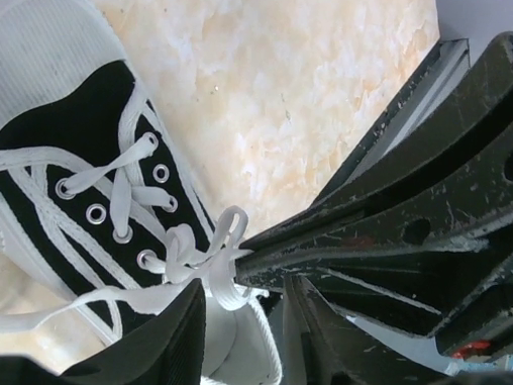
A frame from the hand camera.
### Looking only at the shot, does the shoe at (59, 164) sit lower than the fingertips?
No.

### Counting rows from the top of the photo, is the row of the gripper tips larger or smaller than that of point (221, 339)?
The row number is smaller for the gripper tips.

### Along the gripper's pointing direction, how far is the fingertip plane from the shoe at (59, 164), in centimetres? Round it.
5 centimetres in the pointing direction.

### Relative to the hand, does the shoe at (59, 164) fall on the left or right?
The shoe at (59, 164)? left.

